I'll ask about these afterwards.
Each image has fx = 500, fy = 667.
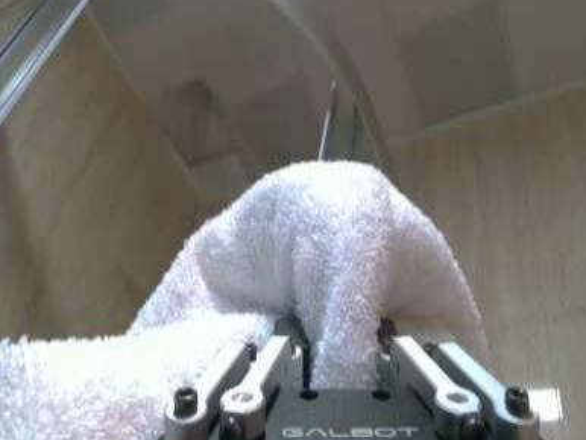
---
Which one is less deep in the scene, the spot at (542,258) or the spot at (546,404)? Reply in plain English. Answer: The spot at (546,404), I think.
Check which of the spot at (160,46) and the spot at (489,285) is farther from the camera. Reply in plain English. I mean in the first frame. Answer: My answer is the spot at (160,46).
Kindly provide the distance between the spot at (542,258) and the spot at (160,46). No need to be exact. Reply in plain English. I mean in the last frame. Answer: Somewhere around 1.2 metres.
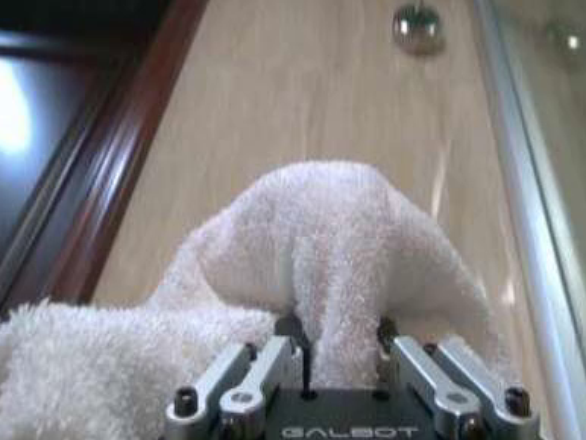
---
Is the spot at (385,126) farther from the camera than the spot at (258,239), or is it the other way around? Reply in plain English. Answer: Probably the spot at (385,126).
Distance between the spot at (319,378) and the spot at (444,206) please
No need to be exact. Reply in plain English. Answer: roughly 0.5 metres
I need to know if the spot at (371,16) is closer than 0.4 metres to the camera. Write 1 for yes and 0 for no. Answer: 0
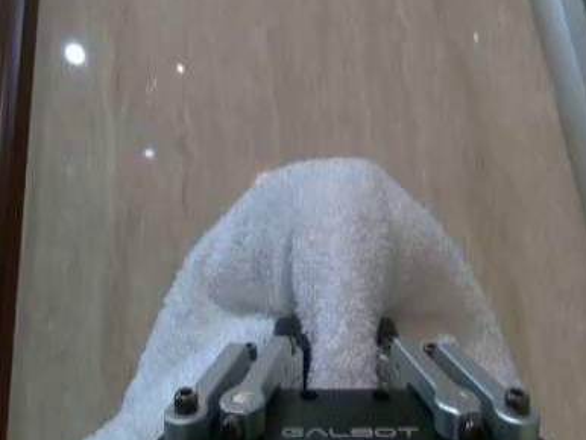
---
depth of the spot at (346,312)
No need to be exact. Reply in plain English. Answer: Around 0.2 metres.
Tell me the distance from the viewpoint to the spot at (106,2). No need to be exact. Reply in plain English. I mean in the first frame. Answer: Close to 1.5 metres.
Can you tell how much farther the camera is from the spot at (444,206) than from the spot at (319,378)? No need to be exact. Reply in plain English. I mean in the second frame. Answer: 0.5 metres more distance.
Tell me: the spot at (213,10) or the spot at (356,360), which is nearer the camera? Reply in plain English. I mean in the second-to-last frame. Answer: The spot at (356,360) is nearer.
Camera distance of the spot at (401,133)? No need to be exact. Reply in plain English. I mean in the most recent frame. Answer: Roughly 0.5 metres.
